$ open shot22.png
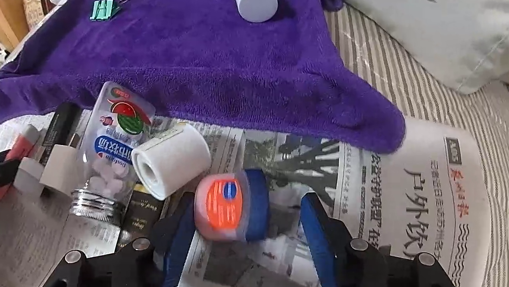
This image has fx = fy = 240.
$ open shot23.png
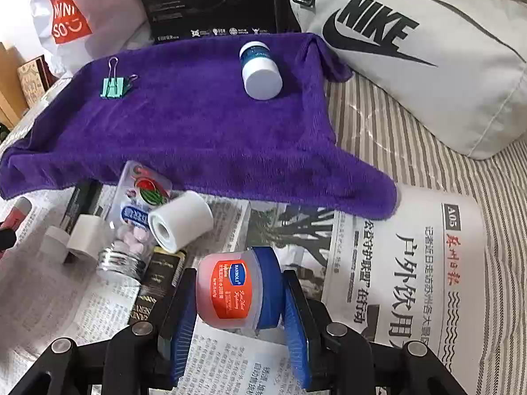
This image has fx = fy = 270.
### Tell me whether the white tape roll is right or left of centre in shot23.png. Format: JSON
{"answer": "left"}

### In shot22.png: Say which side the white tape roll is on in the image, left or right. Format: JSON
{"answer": "left"}

